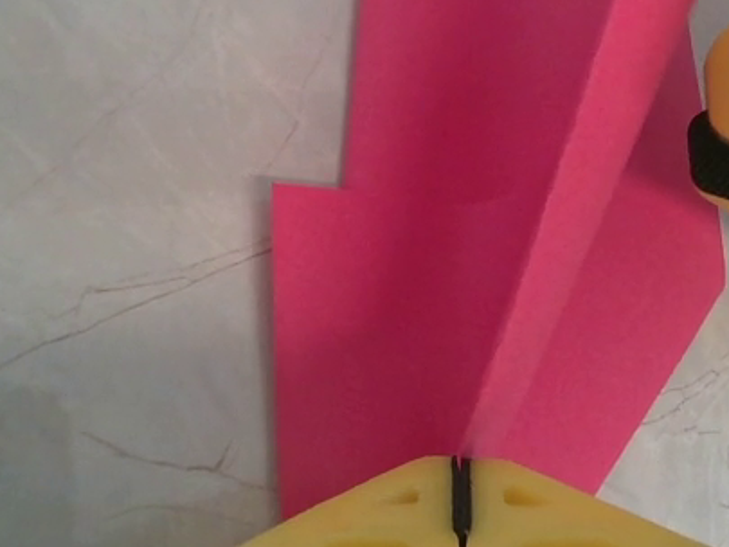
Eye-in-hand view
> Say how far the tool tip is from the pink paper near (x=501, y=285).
34 mm
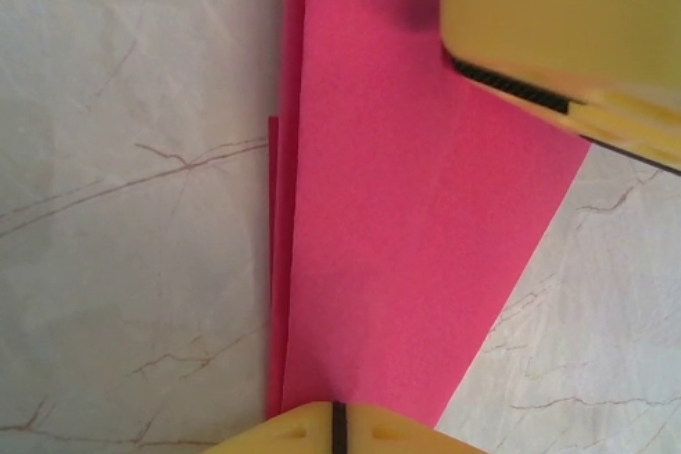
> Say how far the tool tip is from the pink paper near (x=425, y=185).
48 mm
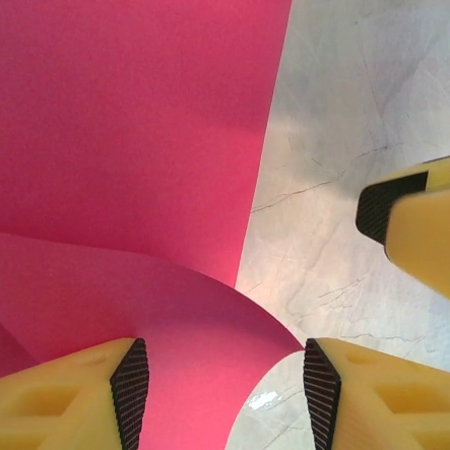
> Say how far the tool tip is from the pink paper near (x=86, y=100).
67 mm
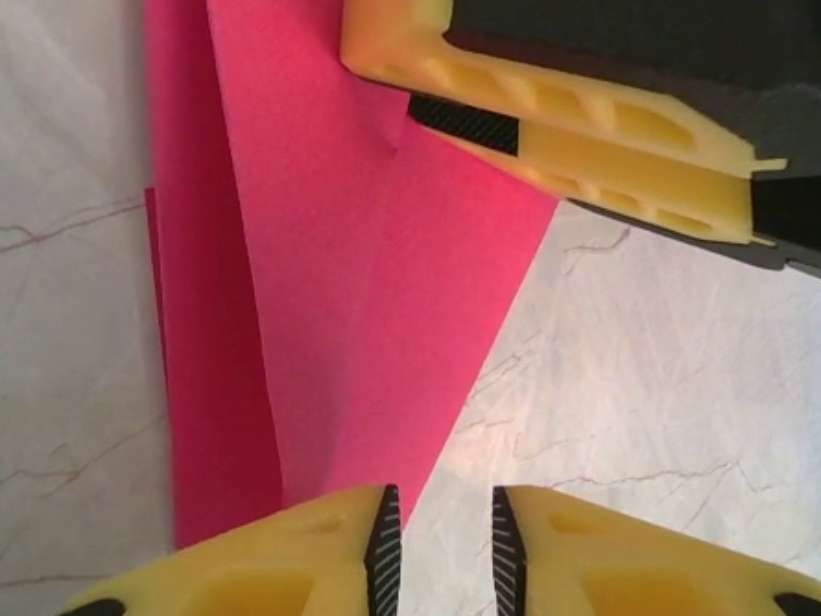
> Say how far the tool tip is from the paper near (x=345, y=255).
43 mm
